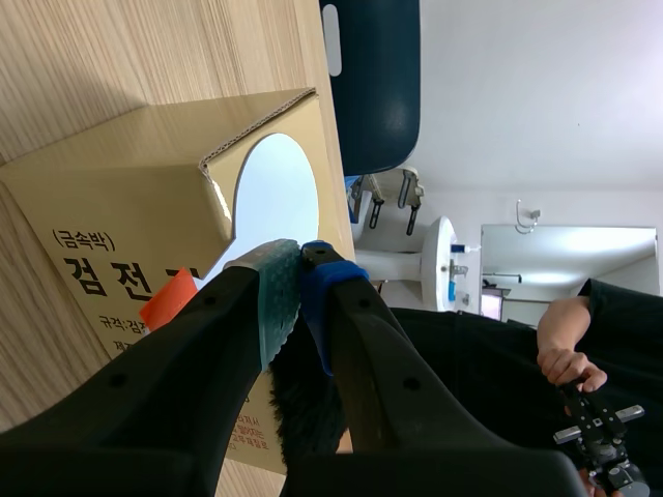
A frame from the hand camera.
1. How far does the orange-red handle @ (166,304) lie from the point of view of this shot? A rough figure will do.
11 cm
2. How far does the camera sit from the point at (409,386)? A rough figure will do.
7 cm
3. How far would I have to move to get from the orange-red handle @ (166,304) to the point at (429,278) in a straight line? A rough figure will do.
201 cm
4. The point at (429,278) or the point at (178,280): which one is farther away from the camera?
The point at (429,278)
